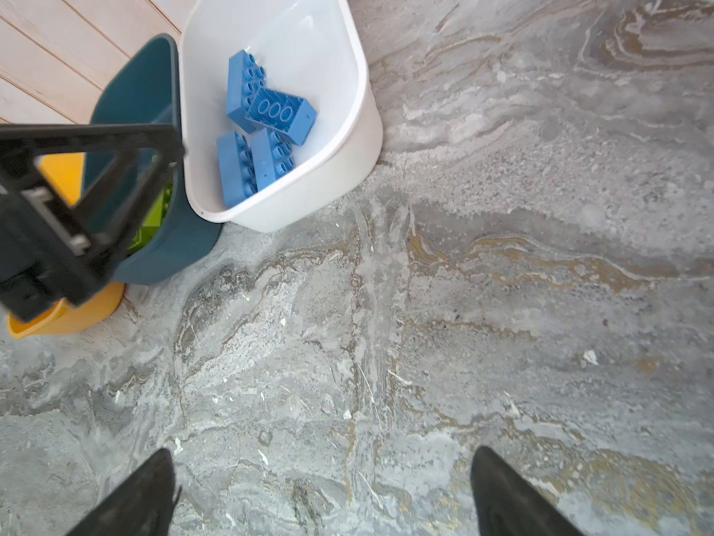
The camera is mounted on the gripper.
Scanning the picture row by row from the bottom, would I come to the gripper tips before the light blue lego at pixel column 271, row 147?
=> Yes.
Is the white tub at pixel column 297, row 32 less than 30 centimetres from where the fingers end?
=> no
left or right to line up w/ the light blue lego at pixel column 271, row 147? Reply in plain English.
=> Measured against the claw, the light blue lego at pixel column 271, row 147 lies left.
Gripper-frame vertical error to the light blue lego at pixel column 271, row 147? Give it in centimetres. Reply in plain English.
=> The gripper's vertical error to the light blue lego at pixel column 271, row 147, expressed in its own frame, is 5.9 centimetres up.
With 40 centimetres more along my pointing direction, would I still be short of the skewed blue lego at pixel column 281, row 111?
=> no
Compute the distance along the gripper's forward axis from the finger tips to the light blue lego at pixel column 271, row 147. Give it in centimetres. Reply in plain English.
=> Along the tool axis, the light blue lego at pixel column 271, row 147 sits beyond the tool tip by 22.7 centimetres.
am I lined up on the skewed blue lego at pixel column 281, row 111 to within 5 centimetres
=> no
